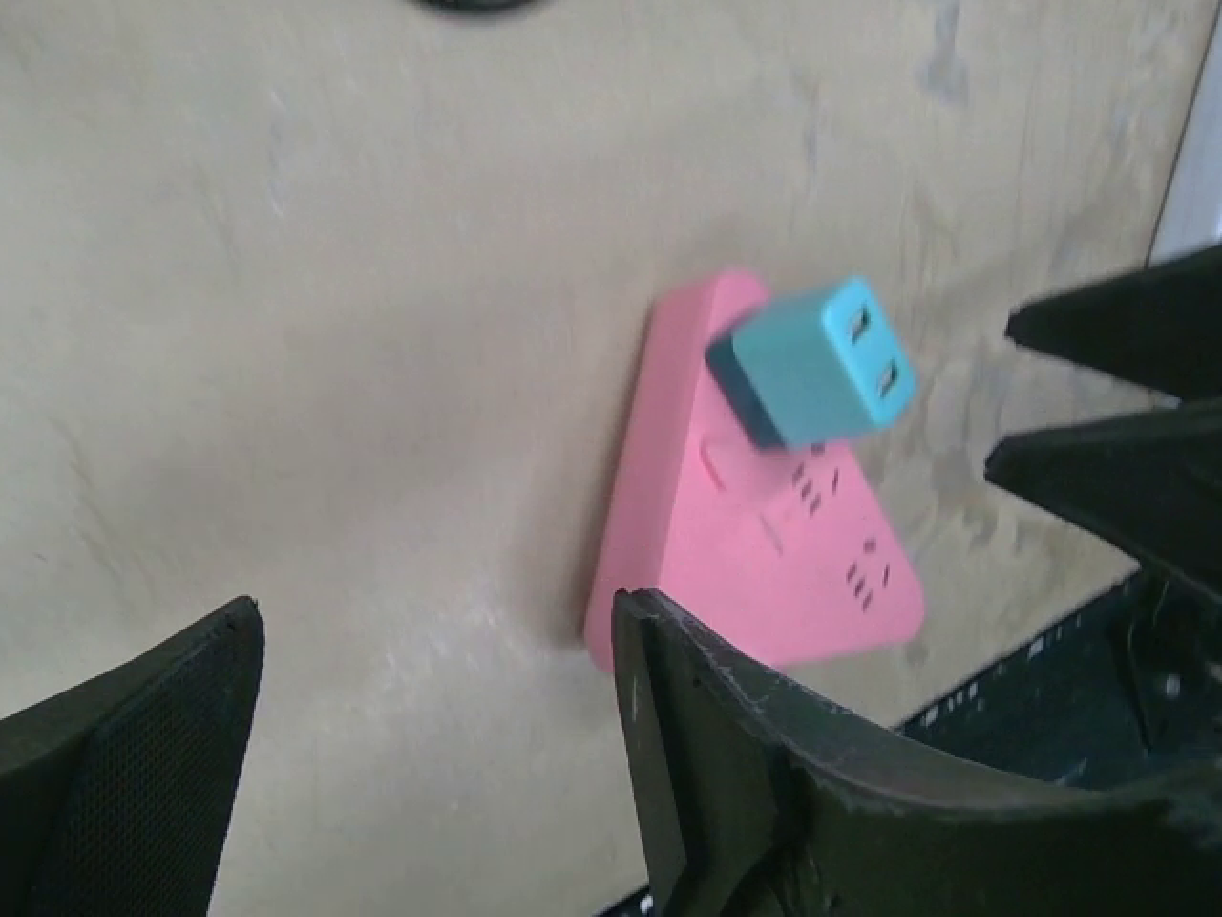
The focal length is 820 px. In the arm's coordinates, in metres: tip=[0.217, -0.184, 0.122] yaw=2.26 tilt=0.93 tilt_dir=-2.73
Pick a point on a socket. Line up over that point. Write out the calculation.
Socket: at (747, 530)
Spot straight below the gripper: (336, 558)
Offset right in the picture ≈ 0.121 m
Offset up in the picture ≈ 0.010 m
Picture right, in the arm's axes = (cos(yaw), sin(yaw)) = (cos(2.26), sin(2.26)) = (-0.636, 0.772)
Picture up, in the arm's axes = (-sin(yaw), cos(yaw)) = (-0.772, -0.636)
Move = offset right · picture right + offset up · picture up = 0.121 · (-0.636, 0.772) + 0.010 · (-0.772, -0.636) = (-0.085, 0.087) m
New position = tip + move = (0.217, -0.184) + (-0.085, 0.087) = (0.132, -0.097) m
Distance to move = √((-0.085)² + 0.087²) = 0.122 m
Lined up before the move (within 0.02 m)? 0.122 ≥ 0.02, so no
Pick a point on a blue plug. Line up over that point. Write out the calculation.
Blue plug: at (810, 363)
Spot straight below the gripper: (336, 558)
Offset right in the picture ≈ 0.115 m
Offset up in the picture ≈ 0.057 m
Picture right, in the arm's axes = (cos(yaw), sin(yaw)) = (cos(2.26), sin(2.26)) = (-0.636, 0.772)
Picture up, in the arm's axes = (-sin(yaw), cos(yaw)) = (-0.772, -0.636)
Move = offset right · picture right + offset up · picture up = 0.115 · (-0.636, 0.772) + 0.057 · (-0.772, -0.636) = (-0.117, 0.053) m
New position = tip + move = (0.217, -0.184) + (-0.117, 0.053) = (0.100, -0.131) m
Distance to move = √((-0.117)² + 0.053²) = 0.128 m
Lined up before the move (within 0.02 m)? 0.128 ≥ 0.02, so no
